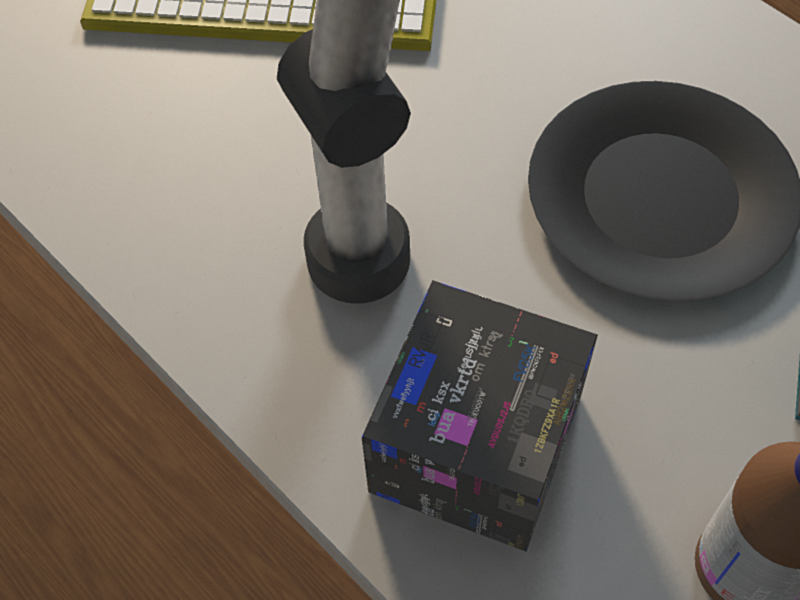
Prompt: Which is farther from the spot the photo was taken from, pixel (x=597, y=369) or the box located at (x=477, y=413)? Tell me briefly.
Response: Pixel (x=597, y=369) sits farther back.

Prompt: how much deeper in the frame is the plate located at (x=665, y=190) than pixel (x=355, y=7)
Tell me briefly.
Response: Depth difference is 26.6 cm.

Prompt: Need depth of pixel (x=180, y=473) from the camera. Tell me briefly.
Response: Looks like 169.4 cm.

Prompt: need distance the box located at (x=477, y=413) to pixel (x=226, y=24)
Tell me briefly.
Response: Roughly 45.2 cm in a straight line.

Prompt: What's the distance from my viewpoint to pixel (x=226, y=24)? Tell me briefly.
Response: Pixel (x=226, y=24) sits about 95.0 cm away.

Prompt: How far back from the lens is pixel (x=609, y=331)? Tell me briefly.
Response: Somewhere near 80.8 cm.

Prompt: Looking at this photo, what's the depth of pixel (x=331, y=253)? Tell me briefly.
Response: Its depth is about 80.5 cm.

